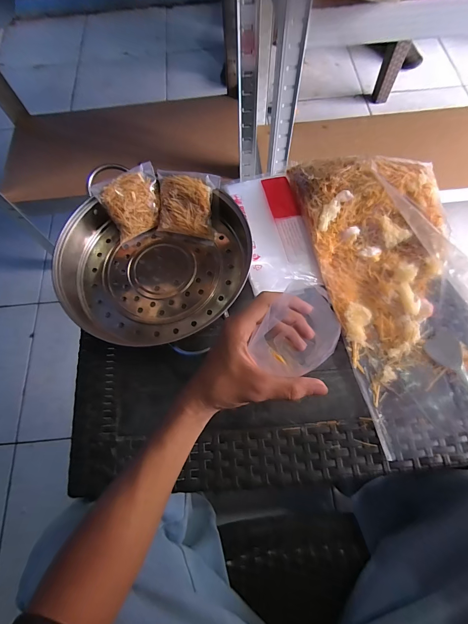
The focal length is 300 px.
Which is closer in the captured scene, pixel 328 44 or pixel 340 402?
pixel 340 402

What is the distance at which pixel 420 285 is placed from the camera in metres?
0.43

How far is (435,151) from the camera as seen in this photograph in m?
0.93

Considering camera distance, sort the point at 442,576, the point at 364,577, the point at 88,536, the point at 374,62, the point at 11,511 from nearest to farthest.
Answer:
1. the point at 88,536
2. the point at 442,576
3. the point at 364,577
4. the point at 11,511
5. the point at 374,62

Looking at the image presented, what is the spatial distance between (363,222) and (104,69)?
5.068ft

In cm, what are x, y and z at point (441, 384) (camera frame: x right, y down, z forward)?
(26.0, 9.1, 38.1)

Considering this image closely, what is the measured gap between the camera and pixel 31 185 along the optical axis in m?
0.71

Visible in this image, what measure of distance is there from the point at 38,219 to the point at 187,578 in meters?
0.78

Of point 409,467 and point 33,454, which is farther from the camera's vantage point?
point 33,454

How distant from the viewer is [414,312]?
40.4cm

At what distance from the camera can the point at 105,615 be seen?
0.26m

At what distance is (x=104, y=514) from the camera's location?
0.27m

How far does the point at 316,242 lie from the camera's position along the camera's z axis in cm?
42.5

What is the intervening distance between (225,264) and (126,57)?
4.950 feet

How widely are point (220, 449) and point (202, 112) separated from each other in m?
0.84

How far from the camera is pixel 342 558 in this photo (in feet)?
1.40

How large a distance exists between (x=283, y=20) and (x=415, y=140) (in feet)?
2.17

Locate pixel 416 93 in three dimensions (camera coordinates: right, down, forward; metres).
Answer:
(0.720, -0.864, 1.200)

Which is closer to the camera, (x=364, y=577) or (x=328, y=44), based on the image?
(x=364, y=577)

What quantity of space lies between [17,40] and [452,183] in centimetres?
194.1

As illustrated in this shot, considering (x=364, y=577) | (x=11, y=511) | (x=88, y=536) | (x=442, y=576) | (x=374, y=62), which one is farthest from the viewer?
(x=374, y=62)

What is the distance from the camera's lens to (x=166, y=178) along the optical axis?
447 millimetres

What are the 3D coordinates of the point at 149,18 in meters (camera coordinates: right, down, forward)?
(-0.416, -1.438, 1.490)
